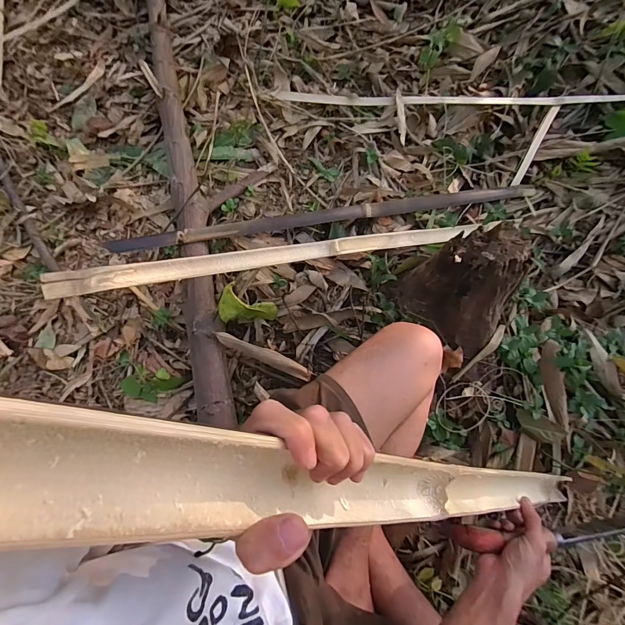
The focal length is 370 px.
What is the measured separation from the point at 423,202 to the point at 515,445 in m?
0.56

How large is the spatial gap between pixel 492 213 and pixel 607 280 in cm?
33.0

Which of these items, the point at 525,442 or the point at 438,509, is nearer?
the point at 438,509

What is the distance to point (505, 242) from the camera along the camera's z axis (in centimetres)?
58.8

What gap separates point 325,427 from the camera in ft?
0.72

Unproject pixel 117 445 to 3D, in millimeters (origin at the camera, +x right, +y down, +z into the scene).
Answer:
(-89, 61, 169)

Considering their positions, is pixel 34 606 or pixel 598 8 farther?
pixel 598 8

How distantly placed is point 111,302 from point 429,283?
657mm

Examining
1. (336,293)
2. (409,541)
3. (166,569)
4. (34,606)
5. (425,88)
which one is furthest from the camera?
(425,88)

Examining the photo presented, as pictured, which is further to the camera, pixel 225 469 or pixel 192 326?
pixel 192 326

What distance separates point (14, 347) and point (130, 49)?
34.74 inches

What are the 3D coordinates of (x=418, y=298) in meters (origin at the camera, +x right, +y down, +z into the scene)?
(0.214, -0.029, 0.746)

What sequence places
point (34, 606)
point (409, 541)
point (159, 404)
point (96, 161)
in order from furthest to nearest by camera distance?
1. point (96, 161)
2. point (159, 404)
3. point (409, 541)
4. point (34, 606)

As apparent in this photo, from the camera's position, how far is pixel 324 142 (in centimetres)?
93.5

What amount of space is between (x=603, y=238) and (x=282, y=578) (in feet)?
3.32

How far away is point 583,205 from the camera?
3.075 ft

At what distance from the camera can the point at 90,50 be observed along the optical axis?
1.04 metres

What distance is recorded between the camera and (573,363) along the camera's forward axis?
0.66 m

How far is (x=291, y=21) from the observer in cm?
111.1

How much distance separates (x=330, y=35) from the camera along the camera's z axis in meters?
1.11

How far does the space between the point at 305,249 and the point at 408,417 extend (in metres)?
0.35

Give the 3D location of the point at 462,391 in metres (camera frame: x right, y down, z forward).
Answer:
(0.279, 0.148, 0.688)

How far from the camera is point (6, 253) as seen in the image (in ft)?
2.65
